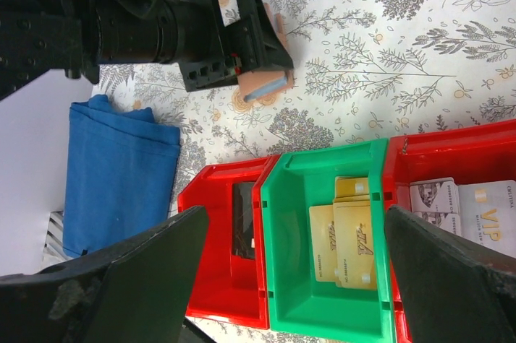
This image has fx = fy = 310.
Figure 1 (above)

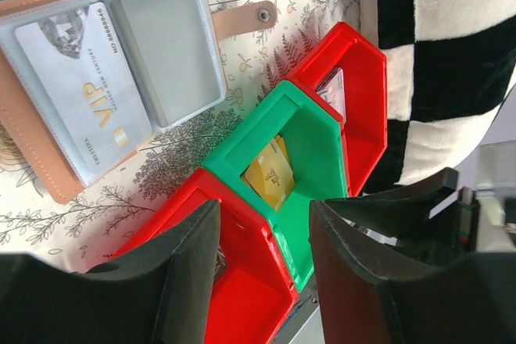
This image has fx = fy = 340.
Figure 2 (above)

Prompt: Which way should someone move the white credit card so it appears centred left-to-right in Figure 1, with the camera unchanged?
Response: left

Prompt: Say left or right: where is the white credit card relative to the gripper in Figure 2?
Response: left

